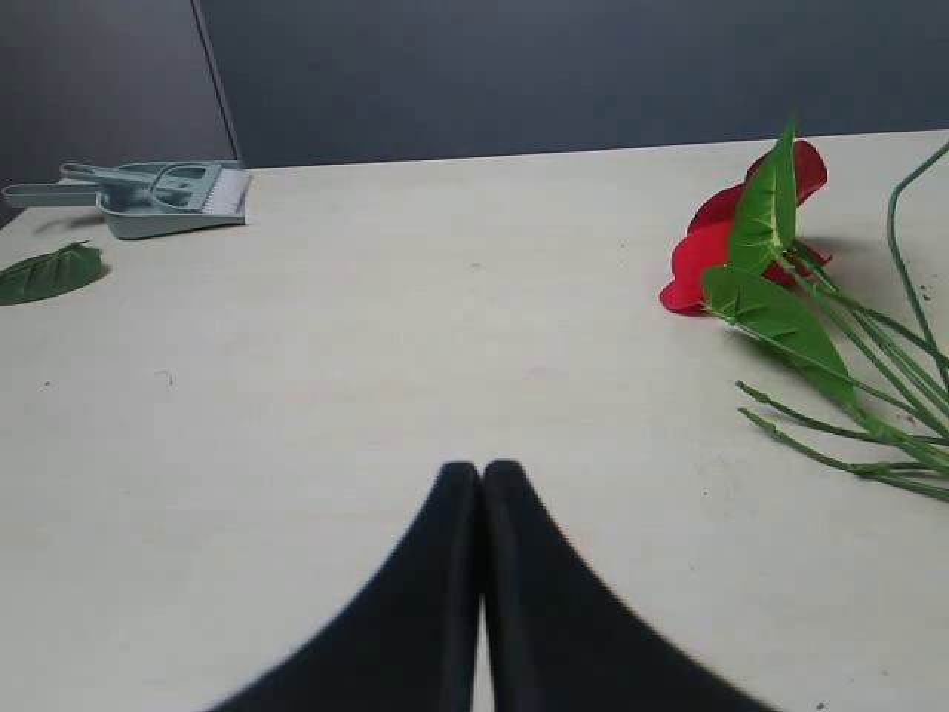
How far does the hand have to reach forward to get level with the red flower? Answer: Something like 328 mm.
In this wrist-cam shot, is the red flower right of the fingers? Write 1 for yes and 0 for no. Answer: 1
